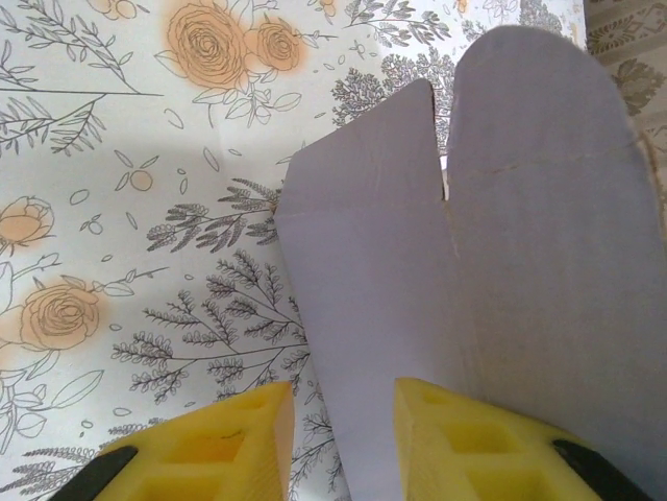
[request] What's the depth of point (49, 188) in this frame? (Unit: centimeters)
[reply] roughly 16.1 cm
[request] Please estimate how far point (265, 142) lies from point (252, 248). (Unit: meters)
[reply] roughly 0.058 m
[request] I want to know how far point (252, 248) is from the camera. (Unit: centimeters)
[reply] roughly 21.4 cm
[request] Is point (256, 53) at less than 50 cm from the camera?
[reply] yes
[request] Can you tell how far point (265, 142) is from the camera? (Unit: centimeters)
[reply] roughly 22.0 cm
